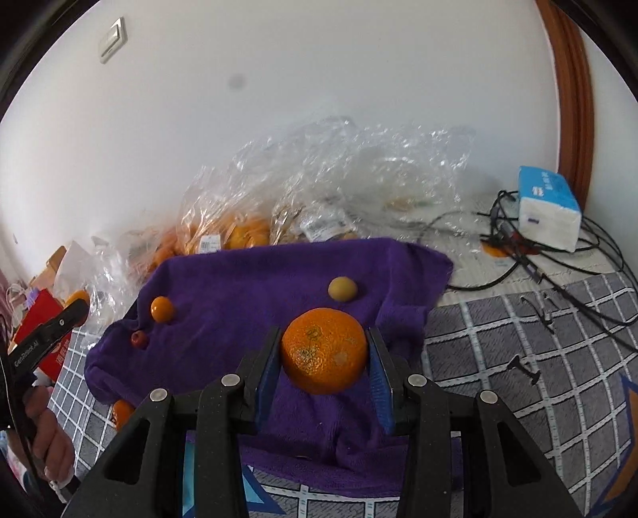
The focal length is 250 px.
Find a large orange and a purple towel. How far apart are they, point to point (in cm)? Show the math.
Large orange: pixel (324, 346), depth ~ 9.5 cm
Purple towel: pixel (326, 443), depth ~ 12.9 cm
Gap in the image plane ~ 8.0 cm
Depth gap = 12.9 - 9.5 = 3.4 cm
Distance = sqrt(gap in the image plane**2 + depth gap**2) = sqrt(8.0**2 + 3.4**2) = 8.7 cm
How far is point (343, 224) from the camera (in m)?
0.27
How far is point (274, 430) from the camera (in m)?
0.15
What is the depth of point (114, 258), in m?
0.33
